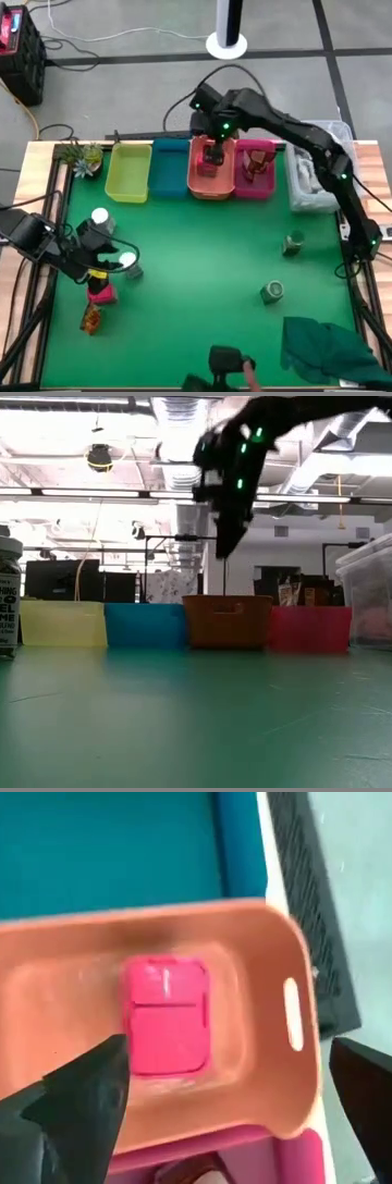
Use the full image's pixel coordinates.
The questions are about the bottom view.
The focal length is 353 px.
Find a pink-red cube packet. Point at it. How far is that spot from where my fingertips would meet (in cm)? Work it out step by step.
Where the fingertips would meet: at (235, 1050), depth ≈ 10.9 cm
Pink-red cube packet: at (165, 1013), depth ≈ 18.5 cm
Ahead = object depth - fingertip depth = 18.5 - 10.9 = 7.6 cm
Right of the fingertips ≈ -2.9 cm
Down from the fingertips ≈ -0.6 cm
Straight-line distance = √(ahead² + right² + down²) = √(7.6² + (-2.9)² + (-0.6)²) = 8.2 cm
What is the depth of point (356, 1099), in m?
0.091
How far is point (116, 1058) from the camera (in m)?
0.089
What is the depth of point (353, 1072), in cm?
9.2
